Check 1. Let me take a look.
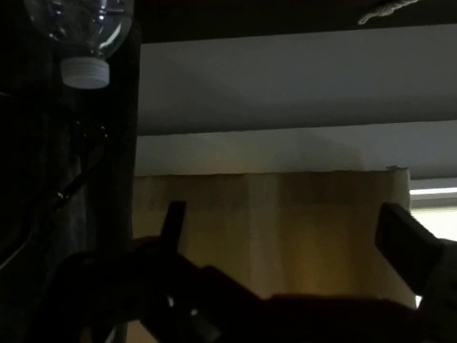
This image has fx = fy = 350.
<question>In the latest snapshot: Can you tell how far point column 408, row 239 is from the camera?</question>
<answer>Around 13.9 cm</answer>
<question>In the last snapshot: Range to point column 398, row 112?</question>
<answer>Around 92.5 cm</answer>
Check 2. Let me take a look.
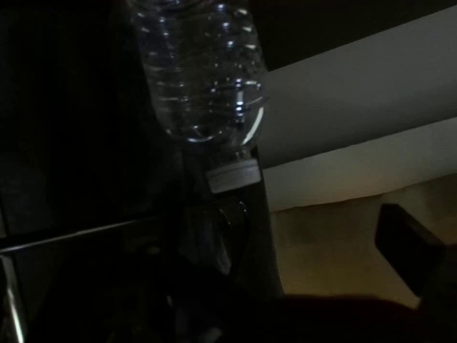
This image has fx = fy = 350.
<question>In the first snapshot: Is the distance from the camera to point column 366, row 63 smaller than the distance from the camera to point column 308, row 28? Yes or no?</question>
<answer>No</answer>
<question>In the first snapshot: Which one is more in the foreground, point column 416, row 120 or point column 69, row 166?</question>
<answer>Point column 69, row 166</answer>
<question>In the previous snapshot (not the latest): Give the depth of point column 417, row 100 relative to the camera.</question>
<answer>Around 92.3 cm</answer>
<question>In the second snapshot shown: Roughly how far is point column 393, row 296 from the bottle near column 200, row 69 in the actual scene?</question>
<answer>Around 60.9 cm</answer>
